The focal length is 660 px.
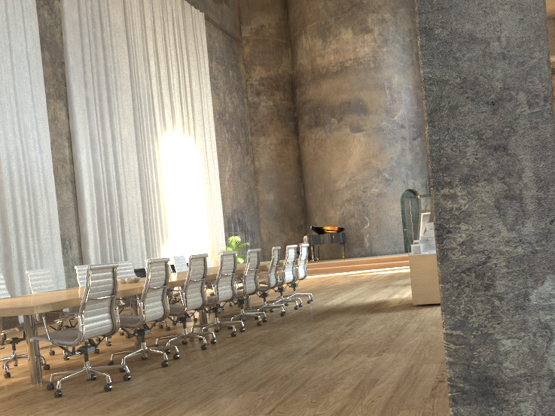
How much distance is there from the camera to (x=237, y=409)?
13.7 feet

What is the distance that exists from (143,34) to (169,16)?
200cm

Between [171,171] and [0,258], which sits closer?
[0,258]

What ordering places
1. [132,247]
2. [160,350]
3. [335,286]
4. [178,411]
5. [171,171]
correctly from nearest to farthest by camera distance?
[178,411]
[160,350]
[335,286]
[132,247]
[171,171]

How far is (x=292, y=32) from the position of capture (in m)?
26.1

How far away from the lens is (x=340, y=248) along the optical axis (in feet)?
79.5

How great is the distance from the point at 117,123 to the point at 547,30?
1436 centimetres

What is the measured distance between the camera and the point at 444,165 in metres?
2.49

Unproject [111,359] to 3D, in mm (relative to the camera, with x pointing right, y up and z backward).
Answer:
(-1627, -1476, -6346)

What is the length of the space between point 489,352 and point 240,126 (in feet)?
73.6

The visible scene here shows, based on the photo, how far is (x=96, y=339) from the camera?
8562mm

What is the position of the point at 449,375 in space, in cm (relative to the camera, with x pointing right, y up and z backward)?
(65, -63, -246)

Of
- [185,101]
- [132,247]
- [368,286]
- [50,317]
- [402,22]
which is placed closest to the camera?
[50,317]

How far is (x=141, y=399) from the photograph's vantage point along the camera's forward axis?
474cm

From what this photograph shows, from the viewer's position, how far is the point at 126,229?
619 inches

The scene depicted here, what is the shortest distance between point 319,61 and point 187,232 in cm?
949

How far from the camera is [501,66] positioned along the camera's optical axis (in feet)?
8.01

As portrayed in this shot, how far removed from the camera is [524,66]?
2417 millimetres

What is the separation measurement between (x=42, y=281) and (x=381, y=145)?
17839 mm

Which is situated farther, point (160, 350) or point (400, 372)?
point (160, 350)

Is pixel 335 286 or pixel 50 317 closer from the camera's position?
pixel 50 317

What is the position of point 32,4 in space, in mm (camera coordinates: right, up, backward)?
(-4833, 3989, -13448)

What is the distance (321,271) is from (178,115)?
6.89 metres
